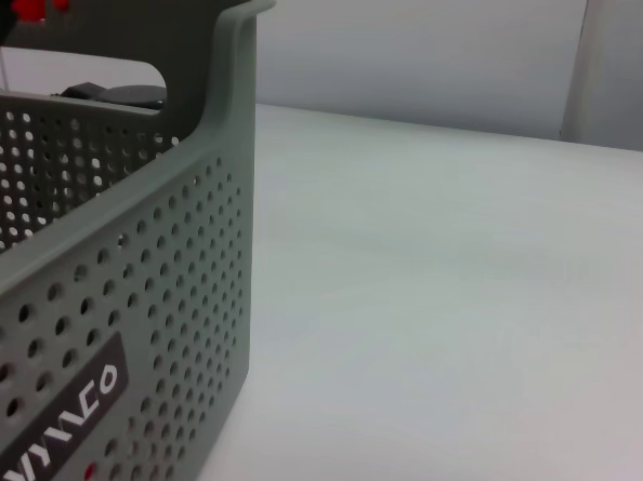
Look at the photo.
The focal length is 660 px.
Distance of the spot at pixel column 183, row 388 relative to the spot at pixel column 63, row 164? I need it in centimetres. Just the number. 17.8
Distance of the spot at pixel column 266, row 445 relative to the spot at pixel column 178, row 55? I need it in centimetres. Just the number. 19.0
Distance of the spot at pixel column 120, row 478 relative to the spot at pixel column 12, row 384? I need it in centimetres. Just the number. 7.1
